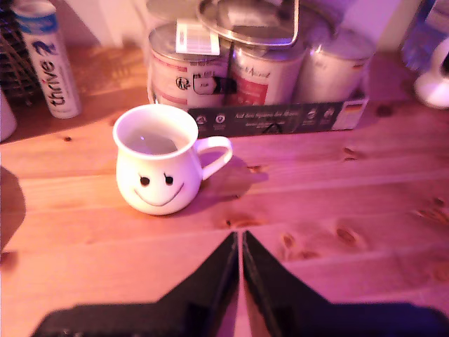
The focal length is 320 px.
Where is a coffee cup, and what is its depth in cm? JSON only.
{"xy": [157, 169], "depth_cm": 29.5}
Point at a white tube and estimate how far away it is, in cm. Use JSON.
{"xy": [48, 63], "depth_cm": 38.4}
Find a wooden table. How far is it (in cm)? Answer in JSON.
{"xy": [337, 189], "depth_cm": 40.1}
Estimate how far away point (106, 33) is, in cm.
58.3
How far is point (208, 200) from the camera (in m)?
0.371
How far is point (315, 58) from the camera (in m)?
0.407
